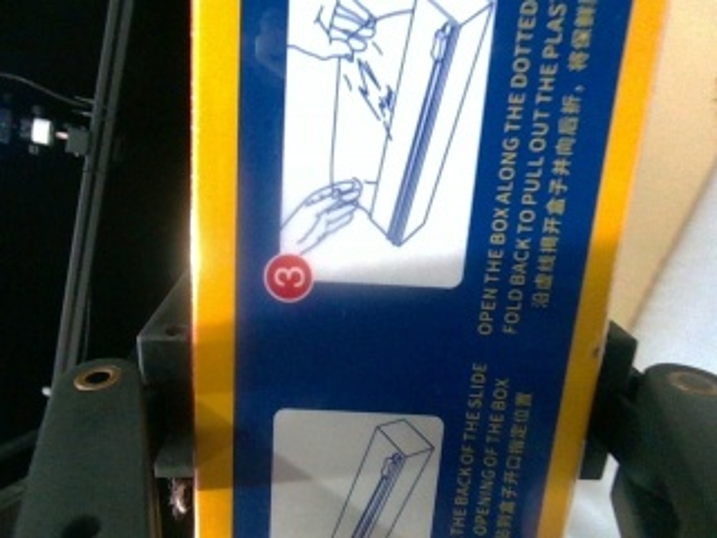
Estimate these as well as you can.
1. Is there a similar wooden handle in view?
no
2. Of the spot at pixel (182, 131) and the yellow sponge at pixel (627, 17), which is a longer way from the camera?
yellow sponge not found
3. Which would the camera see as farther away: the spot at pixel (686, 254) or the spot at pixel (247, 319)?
the spot at pixel (686, 254)
